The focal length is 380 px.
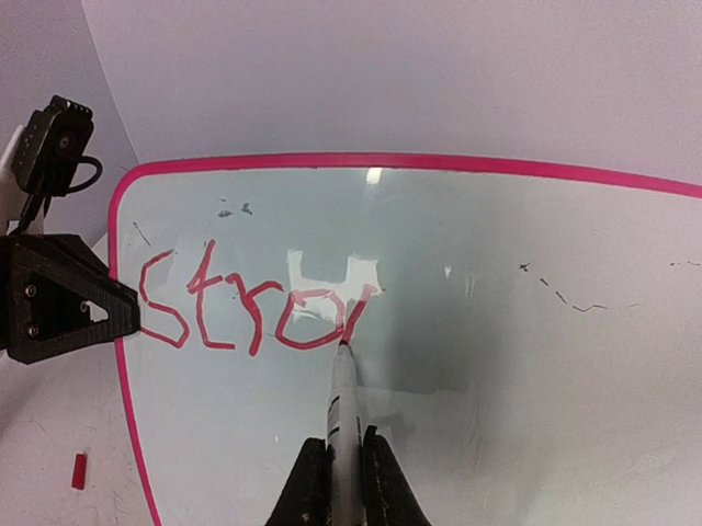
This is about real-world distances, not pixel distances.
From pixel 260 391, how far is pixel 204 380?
0.028m

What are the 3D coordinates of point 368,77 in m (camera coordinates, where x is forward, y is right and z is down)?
(0.459, 0.033, -0.248)

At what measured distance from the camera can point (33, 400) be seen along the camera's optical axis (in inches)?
14.61

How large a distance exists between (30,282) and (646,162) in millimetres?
618

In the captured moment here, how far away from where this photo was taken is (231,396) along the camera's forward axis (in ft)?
0.522

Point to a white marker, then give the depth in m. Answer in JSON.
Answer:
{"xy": [343, 399], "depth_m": 0.111}

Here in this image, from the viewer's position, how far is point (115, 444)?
0.329 metres

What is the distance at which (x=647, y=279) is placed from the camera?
4.90 inches

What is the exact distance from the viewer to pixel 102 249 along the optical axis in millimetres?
609

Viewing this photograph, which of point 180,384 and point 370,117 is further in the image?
point 370,117

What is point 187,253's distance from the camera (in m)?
0.158

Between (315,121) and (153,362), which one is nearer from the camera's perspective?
(153,362)

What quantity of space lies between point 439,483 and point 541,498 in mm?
53

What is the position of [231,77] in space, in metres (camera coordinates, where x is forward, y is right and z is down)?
(0.521, -0.172, -0.290)

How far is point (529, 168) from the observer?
0.434ft

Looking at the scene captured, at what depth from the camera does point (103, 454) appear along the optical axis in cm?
31.9

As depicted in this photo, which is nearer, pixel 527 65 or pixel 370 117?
pixel 527 65
